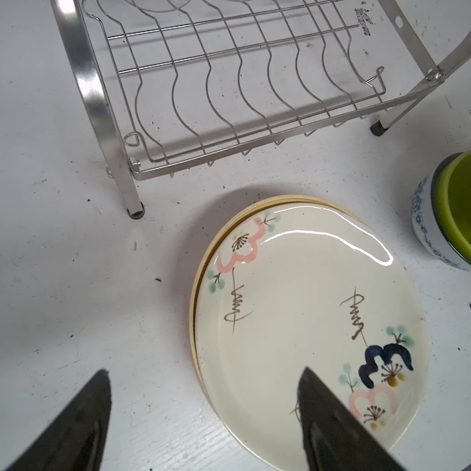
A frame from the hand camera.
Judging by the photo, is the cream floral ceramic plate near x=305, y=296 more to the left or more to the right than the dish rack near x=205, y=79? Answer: Right
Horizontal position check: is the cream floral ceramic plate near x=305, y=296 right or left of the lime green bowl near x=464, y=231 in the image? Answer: Left
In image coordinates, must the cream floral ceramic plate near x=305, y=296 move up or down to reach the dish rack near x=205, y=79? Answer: Up
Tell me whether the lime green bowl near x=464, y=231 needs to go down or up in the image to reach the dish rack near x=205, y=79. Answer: Up
